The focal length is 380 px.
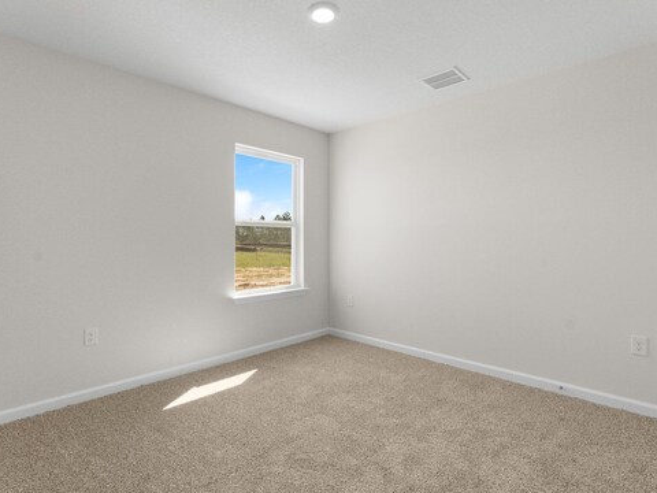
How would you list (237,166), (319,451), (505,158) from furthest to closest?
(237,166), (505,158), (319,451)

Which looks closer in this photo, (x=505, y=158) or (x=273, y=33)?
(x=273, y=33)

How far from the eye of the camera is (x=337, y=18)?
84.7 inches

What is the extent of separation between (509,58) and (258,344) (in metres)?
3.16

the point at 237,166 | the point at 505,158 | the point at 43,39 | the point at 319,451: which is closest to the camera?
the point at 319,451

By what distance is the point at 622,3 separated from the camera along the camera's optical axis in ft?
6.58

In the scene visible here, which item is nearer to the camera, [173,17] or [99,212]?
[173,17]

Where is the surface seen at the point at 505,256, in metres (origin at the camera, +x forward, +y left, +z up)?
(3.09, -1.43, -0.08)

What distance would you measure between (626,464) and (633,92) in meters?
2.20

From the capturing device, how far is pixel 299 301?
4.16 m

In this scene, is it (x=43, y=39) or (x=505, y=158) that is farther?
(x=505, y=158)

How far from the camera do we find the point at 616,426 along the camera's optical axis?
226cm

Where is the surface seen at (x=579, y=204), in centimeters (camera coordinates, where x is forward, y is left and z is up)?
(271, -178, 30)

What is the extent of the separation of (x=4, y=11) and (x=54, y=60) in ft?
1.34

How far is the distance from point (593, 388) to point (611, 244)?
100 cm

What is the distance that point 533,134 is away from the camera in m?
2.91

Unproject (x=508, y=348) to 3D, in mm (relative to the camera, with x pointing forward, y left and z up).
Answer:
(3070, -1443, -817)

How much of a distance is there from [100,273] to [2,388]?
85 centimetres

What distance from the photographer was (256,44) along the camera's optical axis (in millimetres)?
2437

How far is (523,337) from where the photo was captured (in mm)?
2991

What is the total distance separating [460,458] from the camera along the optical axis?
1948mm

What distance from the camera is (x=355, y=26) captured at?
2.23 meters

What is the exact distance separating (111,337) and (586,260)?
343cm
